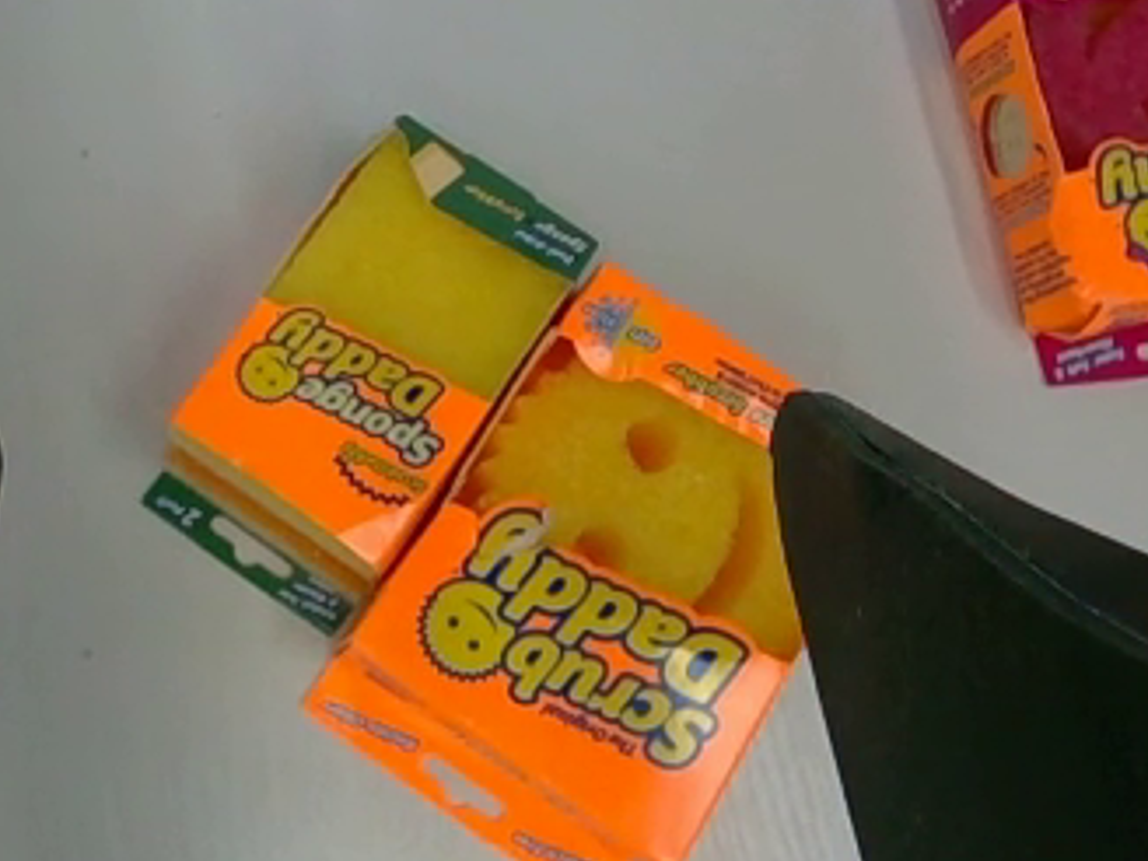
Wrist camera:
Sweeping the orange pack seen at (568, 666) away from the orange-sleeved yellow sponge pack seen at (348, 393) means moving it which way in the image, left or right?
right
If a sheet slid horizontally across the camera's lens and covered the orange-sleeved yellow sponge pack seen at (348, 393) before the orange pack seen at (568, 666), which side did it come in from, left or right?
left
If a horizontal line sweeps up the photo from its bottom edge, which would it touch first, the orange-sleeved yellow sponge pack seen at (348, 393) or the orange pack seen at (568, 666)?
the orange pack
If each object's y is its pixel distance from the top edge of the image, which is nearer zero, the orange-sleeved yellow sponge pack seen at (348, 393) or the orange pack seen at (568, 666)?
the orange-sleeved yellow sponge pack
